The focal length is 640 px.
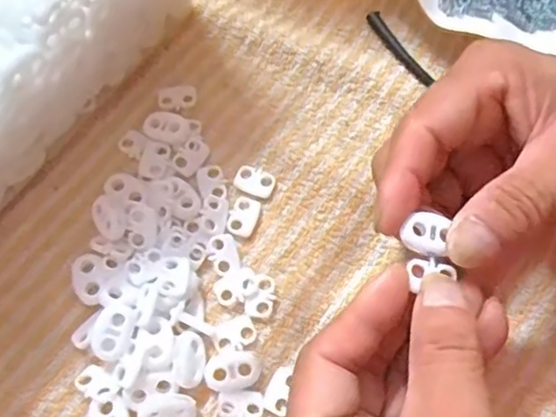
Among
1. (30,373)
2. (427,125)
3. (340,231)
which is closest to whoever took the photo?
(427,125)

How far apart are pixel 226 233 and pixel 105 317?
0.063 m

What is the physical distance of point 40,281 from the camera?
0.898ft

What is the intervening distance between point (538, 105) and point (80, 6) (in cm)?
17.1

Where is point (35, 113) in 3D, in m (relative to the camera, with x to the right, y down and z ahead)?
(-0.095, -0.037, 0.251)

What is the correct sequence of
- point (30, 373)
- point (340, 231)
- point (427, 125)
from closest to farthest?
point (427, 125), point (30, 373), point (340, 231)

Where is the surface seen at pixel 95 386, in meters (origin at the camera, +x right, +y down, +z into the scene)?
(-0.073, 0.071, 0.255)

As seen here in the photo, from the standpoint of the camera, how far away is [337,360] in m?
0.211

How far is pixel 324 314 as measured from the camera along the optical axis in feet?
0.893

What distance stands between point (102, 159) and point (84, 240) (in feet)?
0.135

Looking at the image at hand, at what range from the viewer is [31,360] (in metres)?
0.263

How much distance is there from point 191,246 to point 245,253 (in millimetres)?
24

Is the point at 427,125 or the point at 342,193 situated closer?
the point at 427,125

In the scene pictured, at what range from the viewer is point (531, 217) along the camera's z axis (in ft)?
0.714

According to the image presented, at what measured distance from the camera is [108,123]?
0.309 m

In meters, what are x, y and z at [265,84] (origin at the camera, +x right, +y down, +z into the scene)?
(-0.006, -0.062, 0.319)

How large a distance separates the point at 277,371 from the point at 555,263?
0.131m

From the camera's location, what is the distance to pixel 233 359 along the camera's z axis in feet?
0.858

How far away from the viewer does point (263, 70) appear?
12.68 inches

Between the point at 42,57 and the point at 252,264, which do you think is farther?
the point at 252,264

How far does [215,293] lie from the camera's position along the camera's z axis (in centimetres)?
27.5

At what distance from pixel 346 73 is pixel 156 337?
0.157 m

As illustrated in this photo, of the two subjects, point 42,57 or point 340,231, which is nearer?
point 42,57
